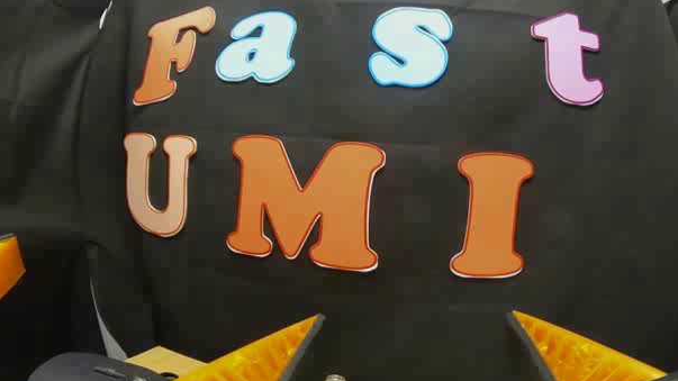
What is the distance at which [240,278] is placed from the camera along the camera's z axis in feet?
2.727

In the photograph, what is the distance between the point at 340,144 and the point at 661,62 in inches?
36.71

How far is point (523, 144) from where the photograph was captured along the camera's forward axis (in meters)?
0.709

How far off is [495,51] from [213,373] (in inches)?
34.65

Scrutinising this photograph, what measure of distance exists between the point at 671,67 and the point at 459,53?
65.2cm

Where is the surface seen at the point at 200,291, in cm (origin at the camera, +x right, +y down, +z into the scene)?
(-36.5, 29.6, 85.4)

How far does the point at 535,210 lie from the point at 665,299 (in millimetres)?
471

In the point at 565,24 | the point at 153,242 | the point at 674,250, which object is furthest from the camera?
the point at 153,242

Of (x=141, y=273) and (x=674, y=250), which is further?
(x=141, y=273)

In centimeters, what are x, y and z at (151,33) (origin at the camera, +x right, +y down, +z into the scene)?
(-62.2, -52.2, 92.4)

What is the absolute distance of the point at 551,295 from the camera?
0.668 m

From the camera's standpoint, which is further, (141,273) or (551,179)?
(141,273)

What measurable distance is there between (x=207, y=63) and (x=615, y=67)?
3.557ft

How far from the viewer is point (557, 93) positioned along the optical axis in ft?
2.301

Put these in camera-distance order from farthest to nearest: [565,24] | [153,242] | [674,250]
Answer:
[153,242] > [565,24] > [674,250]

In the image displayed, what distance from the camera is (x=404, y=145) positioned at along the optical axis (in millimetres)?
763

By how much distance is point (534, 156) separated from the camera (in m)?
0.701

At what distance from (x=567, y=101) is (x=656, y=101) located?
28.6cm

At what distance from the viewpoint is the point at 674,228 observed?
1.963ft

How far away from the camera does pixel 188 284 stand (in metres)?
0.862

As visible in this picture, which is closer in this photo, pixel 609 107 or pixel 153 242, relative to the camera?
pixel 609 107

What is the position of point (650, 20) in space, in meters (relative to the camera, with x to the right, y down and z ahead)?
(0.898, -0.566, 0.653)

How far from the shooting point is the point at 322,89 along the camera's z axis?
81.1 cm
